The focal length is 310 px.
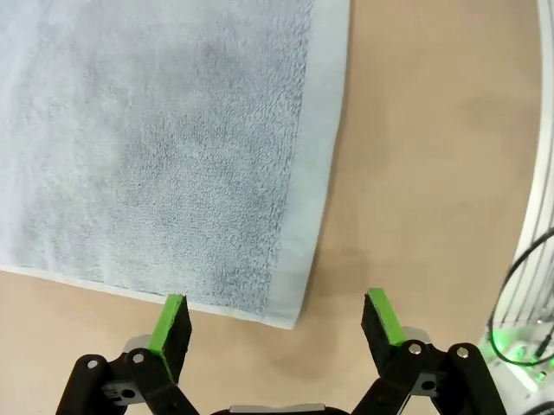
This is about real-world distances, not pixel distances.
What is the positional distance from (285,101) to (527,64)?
0.15 metres

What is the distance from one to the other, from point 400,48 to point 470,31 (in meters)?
0.05

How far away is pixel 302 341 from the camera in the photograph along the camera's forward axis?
0.18 m

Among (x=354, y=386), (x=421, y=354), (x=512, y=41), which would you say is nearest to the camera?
(x=421, y=354)

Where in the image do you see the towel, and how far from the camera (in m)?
(157,147), 0.148 m

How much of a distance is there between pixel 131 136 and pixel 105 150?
0.059 ft

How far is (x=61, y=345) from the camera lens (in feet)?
0.63

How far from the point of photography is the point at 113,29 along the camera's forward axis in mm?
130

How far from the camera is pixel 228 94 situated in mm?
141

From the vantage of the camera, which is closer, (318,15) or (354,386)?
(318,15)

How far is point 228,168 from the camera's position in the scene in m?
0.15

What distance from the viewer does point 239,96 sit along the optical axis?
5.55 inches

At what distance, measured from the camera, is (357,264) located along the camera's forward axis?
0.16m

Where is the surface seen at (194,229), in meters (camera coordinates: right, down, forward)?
(-0.043, 0.008, 0.160)

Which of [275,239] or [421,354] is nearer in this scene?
[421,354]

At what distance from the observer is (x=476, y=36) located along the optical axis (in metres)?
0.13

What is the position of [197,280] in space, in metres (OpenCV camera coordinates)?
(-0.043, 0.037, 0.169)

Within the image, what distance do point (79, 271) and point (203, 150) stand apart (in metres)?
0.12
